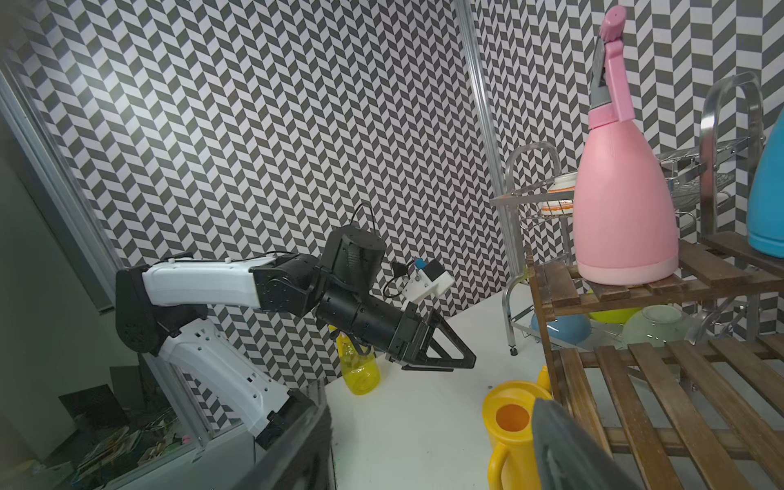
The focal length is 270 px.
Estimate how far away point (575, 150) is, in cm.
63.4
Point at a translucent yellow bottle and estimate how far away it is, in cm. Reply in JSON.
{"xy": [360, 369], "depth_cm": 62.9}
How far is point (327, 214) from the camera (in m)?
0.73
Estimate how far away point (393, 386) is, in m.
0.62
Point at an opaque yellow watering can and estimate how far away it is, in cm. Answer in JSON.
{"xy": [509, 424], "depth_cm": 34.8}
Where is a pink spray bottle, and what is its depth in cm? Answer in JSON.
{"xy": [624, 204], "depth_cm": 23.1}
